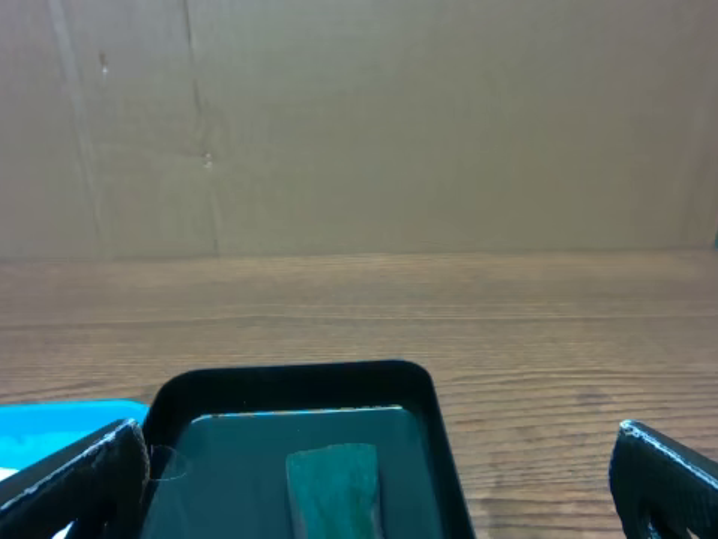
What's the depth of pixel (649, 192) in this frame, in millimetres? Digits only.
606
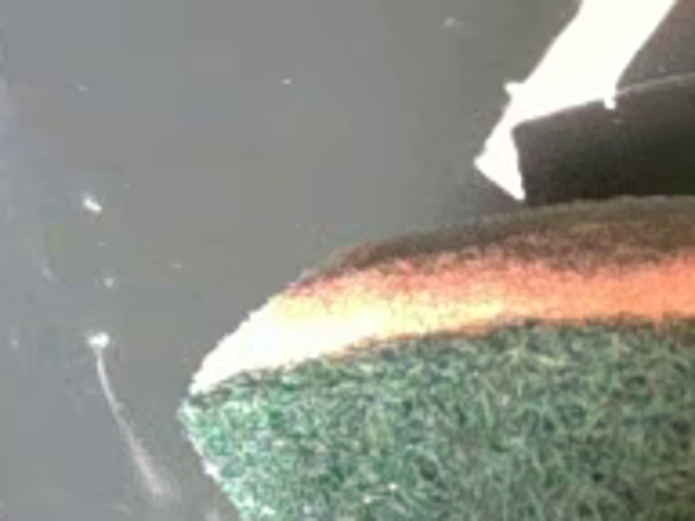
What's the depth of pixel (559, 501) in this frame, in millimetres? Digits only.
70
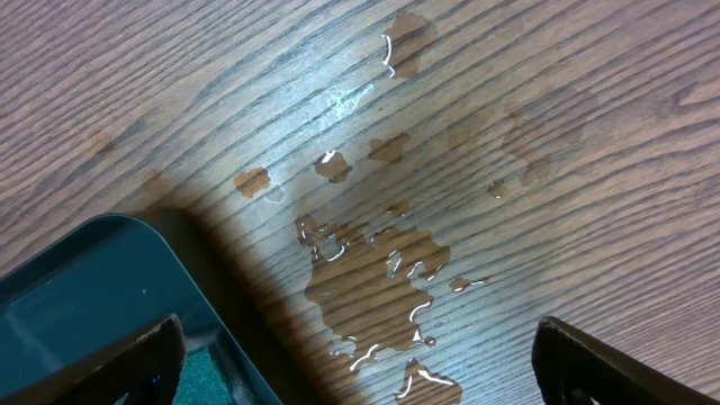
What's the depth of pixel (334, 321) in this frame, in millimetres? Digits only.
208
